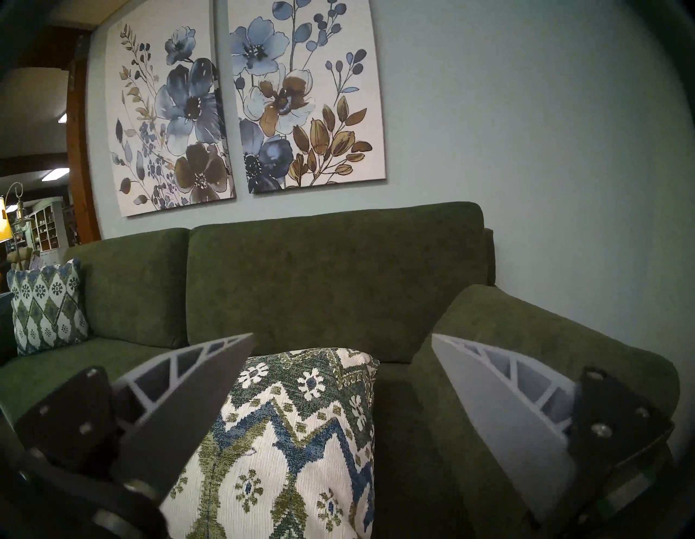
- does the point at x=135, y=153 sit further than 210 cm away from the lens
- no
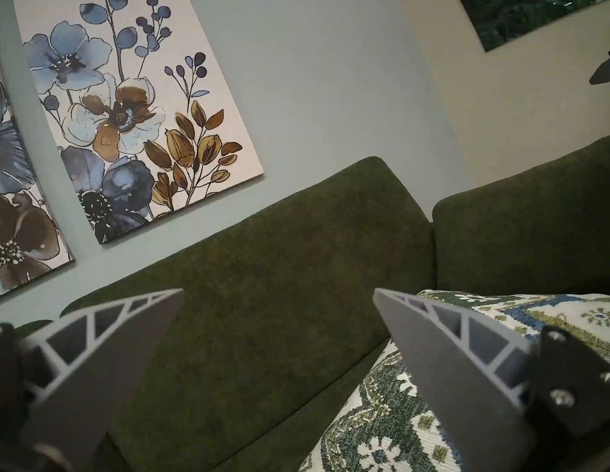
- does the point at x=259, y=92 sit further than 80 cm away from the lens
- yes
